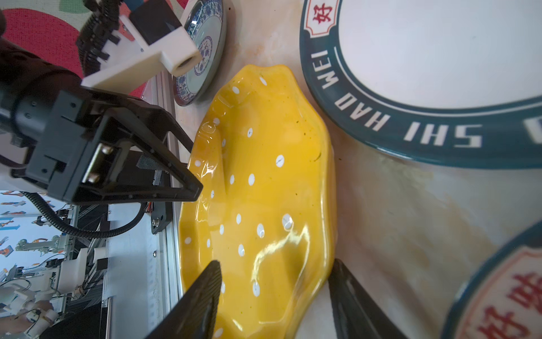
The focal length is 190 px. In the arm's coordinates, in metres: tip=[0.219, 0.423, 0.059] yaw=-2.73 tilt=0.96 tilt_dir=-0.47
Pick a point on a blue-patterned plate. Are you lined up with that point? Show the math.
Blue-patterned plate: at (206, 21)
Spot straight below the gripper: (290, 263)
Offset right in the image ≈ -0.156 m
Offset up in the image ≈ 0.277 m
Image right, in the arm's axes = (cos(yaw), sin(yaw)) = (cos(-2.73), sin(-2.73)) = (-0.916, -0.400)
Image up, in the arm's axes = (-sin(yaw), cos(yaw)) = (0.400, -0.916)
Move = offset right × image right + offset up × image up = -0.156 × (-0.916, -0.400) + 0.277 × (0.400, -0.916) = (0.254, -0.191) m
New position = tip + move = (0.219, 0.423) + (0.254, -0.191) = (0.473, 0.232) m
Length of the move = √(0.254² + (-0.191)²) = 0.318 m
Lined up (within 0.02 m)? 0.318 ≥ 0.02, so no
